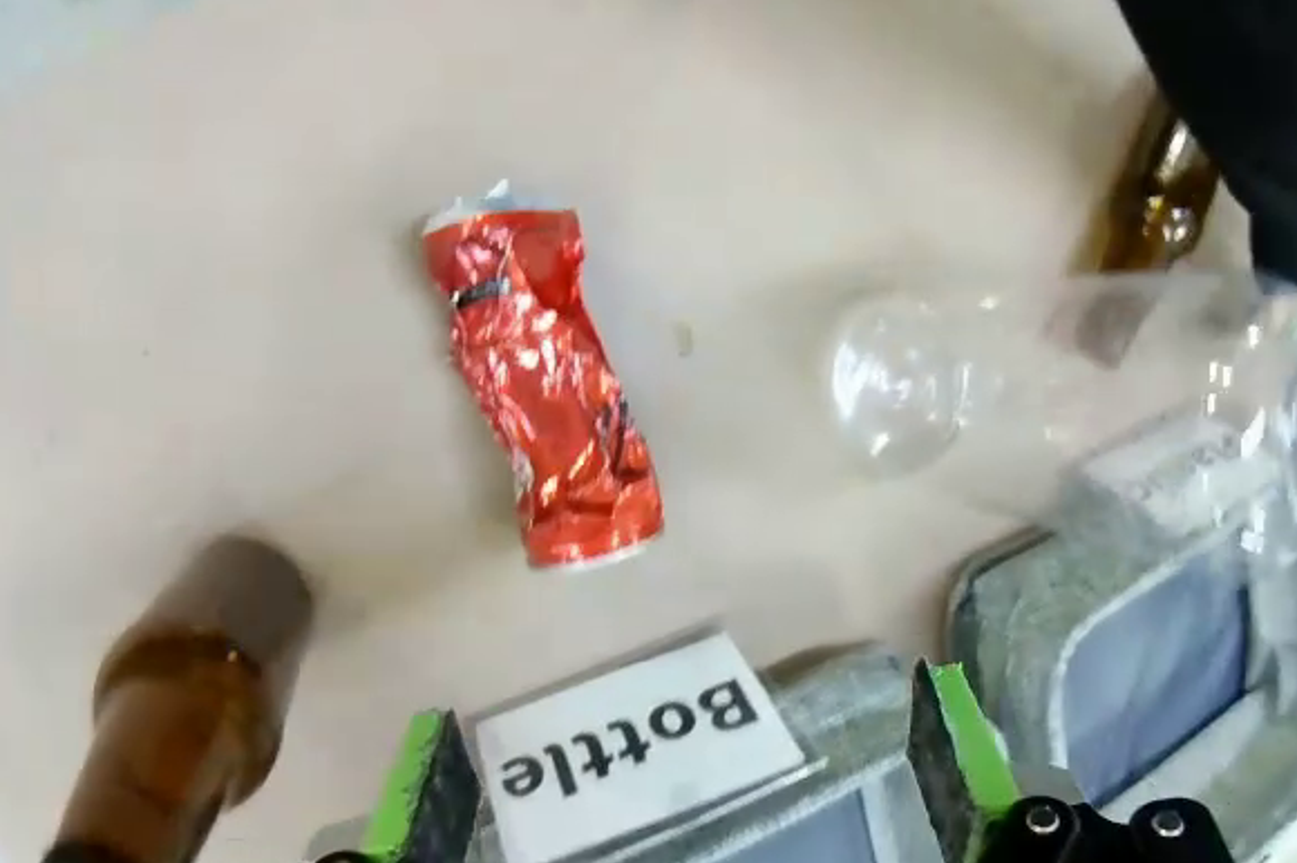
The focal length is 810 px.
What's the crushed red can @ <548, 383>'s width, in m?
0.047 metres

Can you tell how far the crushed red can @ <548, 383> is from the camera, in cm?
26.4 centimetres

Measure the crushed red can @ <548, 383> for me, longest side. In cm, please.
11.9 centimetres

